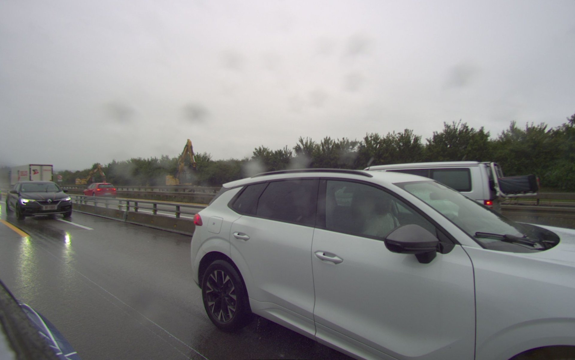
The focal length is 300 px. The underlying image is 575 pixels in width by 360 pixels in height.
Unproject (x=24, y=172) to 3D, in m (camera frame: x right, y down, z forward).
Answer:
(-36.87, -0.92, 42.65)

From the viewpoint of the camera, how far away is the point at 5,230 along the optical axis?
9576mm

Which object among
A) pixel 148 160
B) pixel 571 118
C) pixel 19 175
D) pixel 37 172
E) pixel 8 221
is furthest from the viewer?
pixel 148 160

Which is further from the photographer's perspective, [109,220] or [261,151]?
[261,151]

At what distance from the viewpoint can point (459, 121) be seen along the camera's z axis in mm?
34375

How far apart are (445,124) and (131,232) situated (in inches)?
1410

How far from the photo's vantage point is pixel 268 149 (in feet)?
180

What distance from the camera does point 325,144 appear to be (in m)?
45.8

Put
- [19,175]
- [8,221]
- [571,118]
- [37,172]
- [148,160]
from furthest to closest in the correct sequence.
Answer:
[148,160] > [19,175] > [37,172] > [571,118] > [8,221]

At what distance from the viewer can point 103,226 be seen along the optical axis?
1151 cm

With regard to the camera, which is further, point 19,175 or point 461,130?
point 19,175

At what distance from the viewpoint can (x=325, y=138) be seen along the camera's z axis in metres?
46.6

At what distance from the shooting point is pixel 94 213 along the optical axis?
45.3 feet

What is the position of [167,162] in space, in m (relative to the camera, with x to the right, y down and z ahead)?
(-29.71, -4.06, 76.68)

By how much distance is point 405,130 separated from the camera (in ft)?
124

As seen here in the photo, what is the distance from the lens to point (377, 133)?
41.3m

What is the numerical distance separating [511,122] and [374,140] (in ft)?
48.1

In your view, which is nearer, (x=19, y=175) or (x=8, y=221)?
(x=8, y=221)

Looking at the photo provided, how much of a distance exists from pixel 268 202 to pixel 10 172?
6440 centimetres

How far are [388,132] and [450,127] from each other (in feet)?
24.4

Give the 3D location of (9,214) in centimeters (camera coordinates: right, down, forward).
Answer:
(-1223, 155, 1334)

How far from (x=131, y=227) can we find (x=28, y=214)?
5.29 meters

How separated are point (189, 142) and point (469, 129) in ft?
124
